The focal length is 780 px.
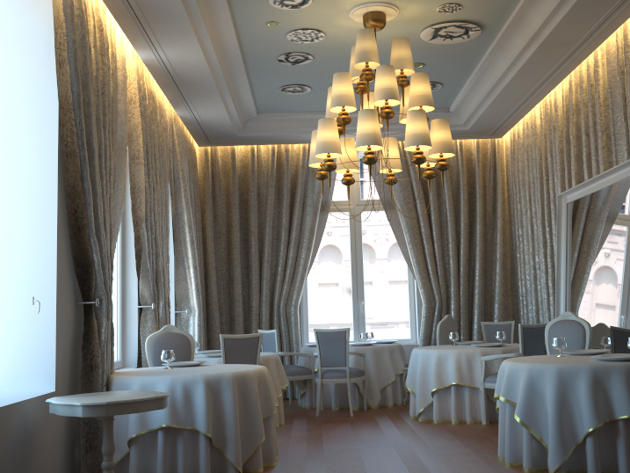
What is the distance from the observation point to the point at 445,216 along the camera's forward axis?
12.7 m

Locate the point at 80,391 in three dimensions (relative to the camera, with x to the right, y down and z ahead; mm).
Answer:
(-1968, 1300, 6619)

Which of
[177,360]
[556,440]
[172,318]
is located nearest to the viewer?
[556,440]

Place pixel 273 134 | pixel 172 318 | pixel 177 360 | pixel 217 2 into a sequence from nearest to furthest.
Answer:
pixel 217 2 → pixel 177 360 → pixel 172 318 → pixel 273 134

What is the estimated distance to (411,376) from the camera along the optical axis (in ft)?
31.3

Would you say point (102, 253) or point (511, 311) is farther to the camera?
point (511, 311)

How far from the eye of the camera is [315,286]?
1931cm

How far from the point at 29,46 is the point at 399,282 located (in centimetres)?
1404

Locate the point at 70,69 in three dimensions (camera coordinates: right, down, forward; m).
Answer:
(-1.95, -1.34, 6.24)

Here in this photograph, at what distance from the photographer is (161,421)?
6.16 meters

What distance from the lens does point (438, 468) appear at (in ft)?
21.0

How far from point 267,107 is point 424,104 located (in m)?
4.35

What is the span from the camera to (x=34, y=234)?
20.0 ft

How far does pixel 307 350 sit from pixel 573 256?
398cm

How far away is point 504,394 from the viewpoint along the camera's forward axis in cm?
644

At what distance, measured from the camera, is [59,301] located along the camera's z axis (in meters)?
6.12

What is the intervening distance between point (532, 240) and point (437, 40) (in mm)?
4061

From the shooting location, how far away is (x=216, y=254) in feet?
41.6

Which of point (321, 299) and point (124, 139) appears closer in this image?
point (124, 139)

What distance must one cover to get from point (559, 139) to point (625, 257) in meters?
3.04

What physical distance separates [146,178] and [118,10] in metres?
2.19

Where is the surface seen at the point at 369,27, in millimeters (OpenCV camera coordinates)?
(550, -2107, 7804)

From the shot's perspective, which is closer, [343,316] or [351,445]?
[351,445]
